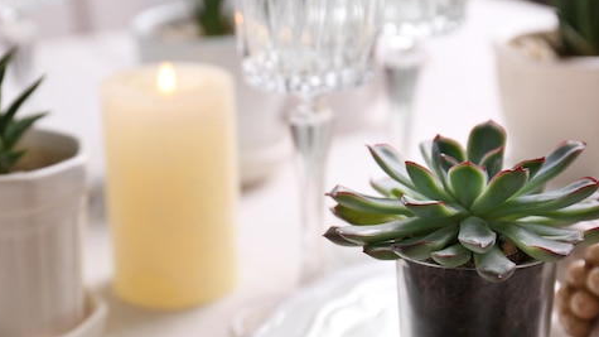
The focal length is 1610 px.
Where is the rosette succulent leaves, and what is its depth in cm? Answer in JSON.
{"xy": [473, 207], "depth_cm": 64.2}
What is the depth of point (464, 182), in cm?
63.8
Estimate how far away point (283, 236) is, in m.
0.932
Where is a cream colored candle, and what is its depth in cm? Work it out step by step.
Position in the image: (170, 182)
Opposite edges: (168, 63), (173, 308)
Span in pixels = √((173 − 168)² + (308 − 63)²) = 245 px
Actual span ≈ 12.7 cm
Depth = focal length × actual span / span in pixels = 1610 × 12.7 / 245 = 83.5 cm
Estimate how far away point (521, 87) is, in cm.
89.7
